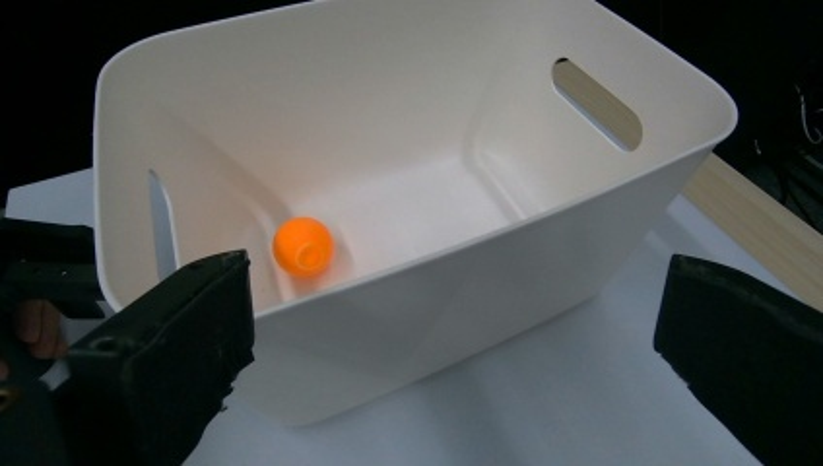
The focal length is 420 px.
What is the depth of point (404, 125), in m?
0.33
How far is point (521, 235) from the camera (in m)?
0.15
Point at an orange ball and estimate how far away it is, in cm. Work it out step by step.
Pixel: (303, 245)
Edges: (281, 225), (326, 270)
Apparent size = √((326 - 281)² + (270 - 225)²) = 64 px
Actual size ≈ 4.4 cm
Distance from the camera = focal length · actual size / apparent size = 420 · 4.4 / 64 = 28.9 cm
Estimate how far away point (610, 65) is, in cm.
24.5
